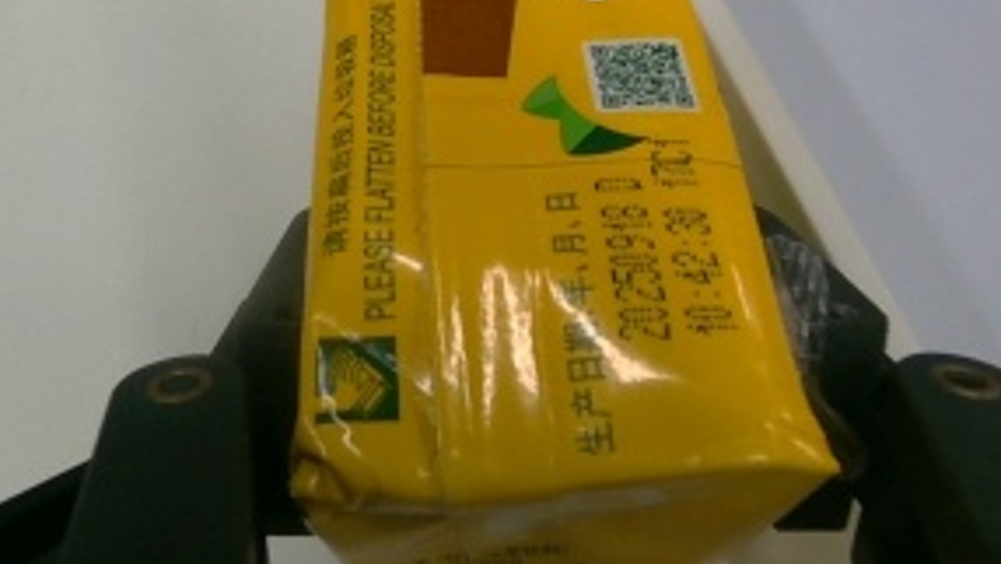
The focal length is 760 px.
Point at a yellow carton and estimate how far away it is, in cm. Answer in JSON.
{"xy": [561, 432], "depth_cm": 6.4}
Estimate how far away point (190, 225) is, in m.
0.193
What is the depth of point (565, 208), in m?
0.074
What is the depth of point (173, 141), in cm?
20.1
